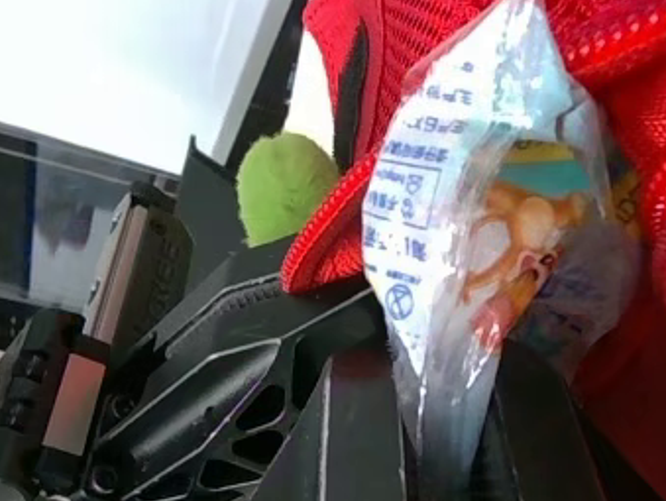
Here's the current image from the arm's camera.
Prompt: quick check: the spot at [48, 437] or the spot at [423, 325] closer to cam?
a) the spot at [423, 325] b) the spot at [48, 437]
Response: a

Prompt: What's the distance to the spot at [177, 411] from the camera position?
a) 19.5 cm b) 10.9 cm
Response: b

Prompt: 3 cm: is the spot at [555, 44] farther than that from the camera?
a) Yes b) No
Response: a

Prompt: Tell me how far into the scene the spot at [352, 482] sits, measured from the camera.
a) 2.3 cm b) 1.4 cm c) 3.8 cm d) 6.3 cm
Response: d

Prompt: Give the depth of the spot at [24, 388] relative to the camera.
a) 6.8 cm b) 12.6 cm c) 3.6 cm d) 1.9 cm
Response: b

Prompt: I want to know how far the spot at [639, 338] is from the camera.
a) 16.6 cm b) 9.2 cm
Response: b

